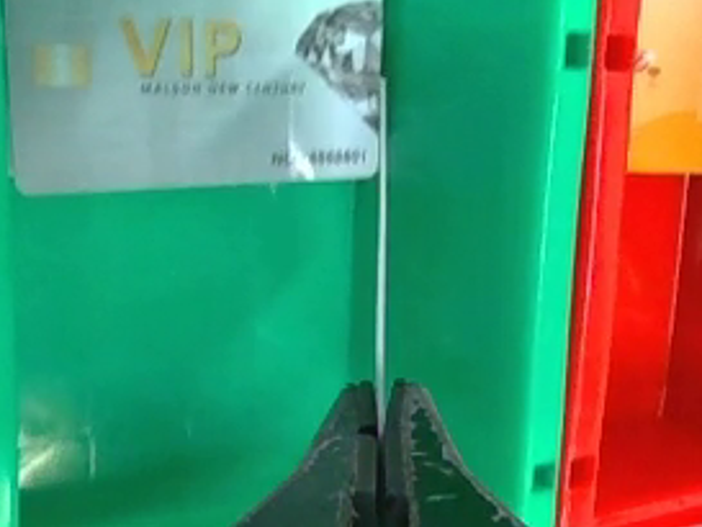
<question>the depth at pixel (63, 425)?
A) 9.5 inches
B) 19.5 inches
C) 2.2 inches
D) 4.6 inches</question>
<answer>A) 9.5 inches</answer>
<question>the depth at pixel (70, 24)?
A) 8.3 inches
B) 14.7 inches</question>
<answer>A) 8.3 inches</answer>
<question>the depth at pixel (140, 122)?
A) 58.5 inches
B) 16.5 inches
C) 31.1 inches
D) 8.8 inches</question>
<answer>D) 8.8 inches</answer>
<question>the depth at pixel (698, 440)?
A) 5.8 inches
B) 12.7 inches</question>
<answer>B) 12.7 inches</answer>
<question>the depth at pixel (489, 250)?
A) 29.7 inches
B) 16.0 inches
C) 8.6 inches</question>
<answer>C) 8.6 inches</answer>
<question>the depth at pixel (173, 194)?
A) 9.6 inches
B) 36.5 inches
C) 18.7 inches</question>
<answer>A) 9.6 inches</answer>
